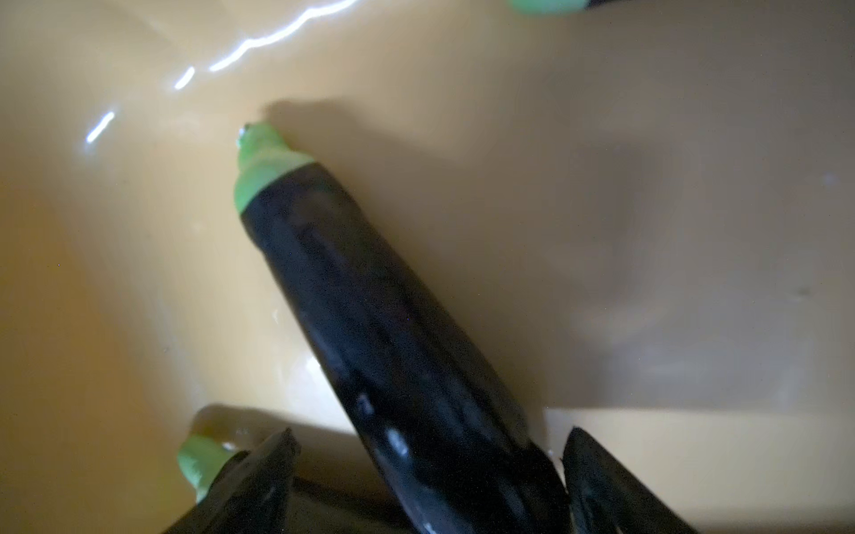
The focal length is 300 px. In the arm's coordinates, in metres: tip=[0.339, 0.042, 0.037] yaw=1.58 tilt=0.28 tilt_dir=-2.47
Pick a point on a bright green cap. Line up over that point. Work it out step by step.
Bright green cap: pixel (268, 160)
Going straight down, the gripper lands at: (424, 445)
Gap right in the picture ≈ -0.047 m
Gap up in the picture ≈ 0.080 m
Picture right, in the arm's axes = (cos(yaw), sin(yaw)) = (cos(1.58), sin(1.58)) = (-0.009, 1.000)
Picture up, in the arm's axes = (-sin(yaw), cos(yaw)) = (-1.000, -0.009)
Move = gap right · picture right + gap up · picture up = -0.047 · (-0.009, 1.000) + 0.080 · (-1.000, -0.009) = (-0.080, -0.048) m
New position = tip + move = (0.339, 0.042) + (-0.080, -0.048) = (0.259, -0.006) m
Distance to move = √((-0.080)² + (-0.048)²) = 0.093 m
Lined up already (within 0.02 m)? 0.093 ≥ 0.02, so no
